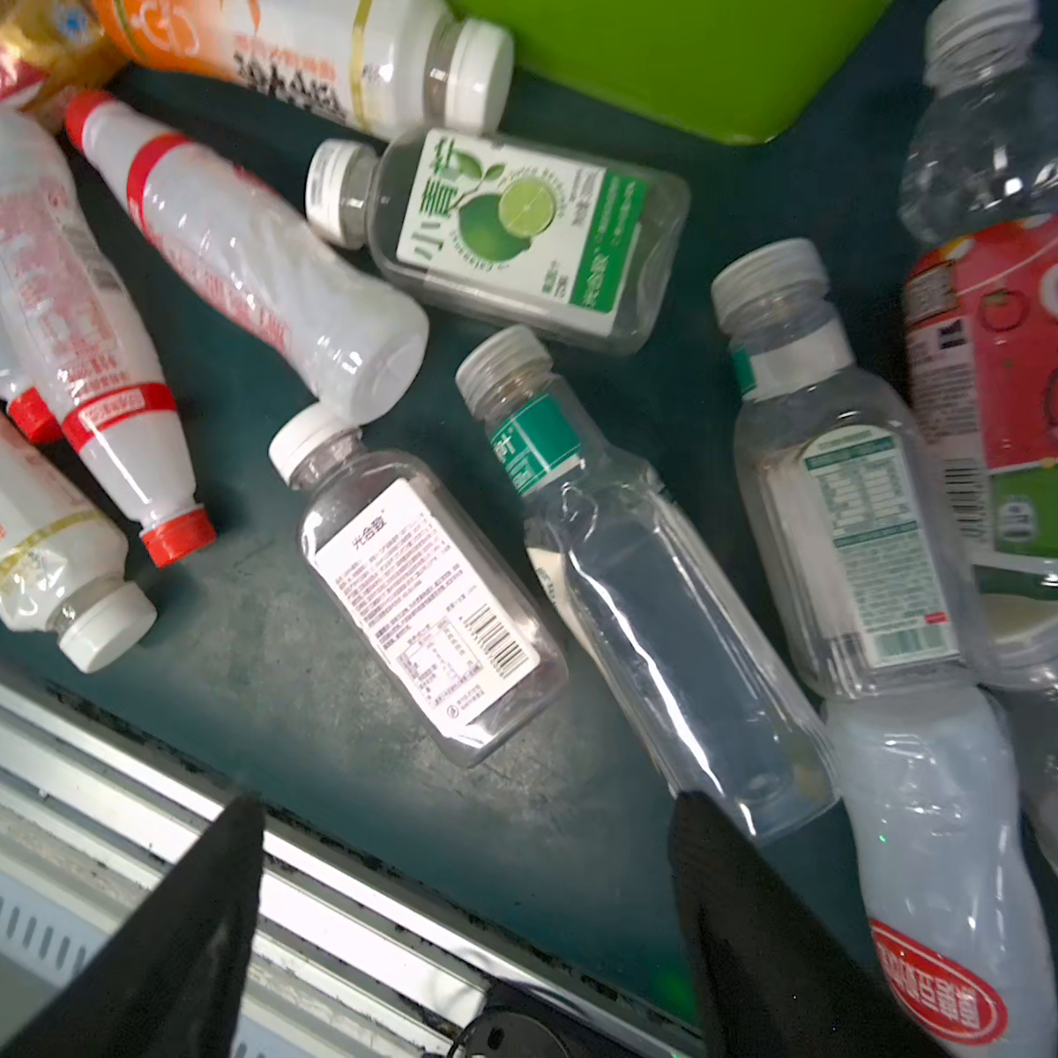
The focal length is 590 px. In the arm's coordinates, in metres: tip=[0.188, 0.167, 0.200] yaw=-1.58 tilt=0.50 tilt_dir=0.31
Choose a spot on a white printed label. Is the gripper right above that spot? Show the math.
White printed label: pixel (443, 633)
Where the gripper would land: (510, 622)
Offset right in the picture ≈ -0.028 m
Offset up in the picture ≈ -0.005 m
Picture right, in the arm's axes = (cos(yaw), sin(yaw)) = (cos(-1.58), sin(-1.58)) = (-0.009, -1.000)
Picture up, in the arm's axes = (-sin(yaw), cos(yaw)) = (1.000, -0.009)
Move = offset right · picture right + offset up · picture up = -0.028 · (-0.009, -1.000) + (-0.005) · (1.000, -0.009) = (-0.005, 0.028) m
Target = tip + move = (0.188, 0.167) + (-0.005, 0.028) = (0.183, 0.195) m
Distance to move = √((-0.005)² + 0.028²) = 0.028 m
Lined up (within 0.02 m)? 0.028 ≥ 0.02, so no
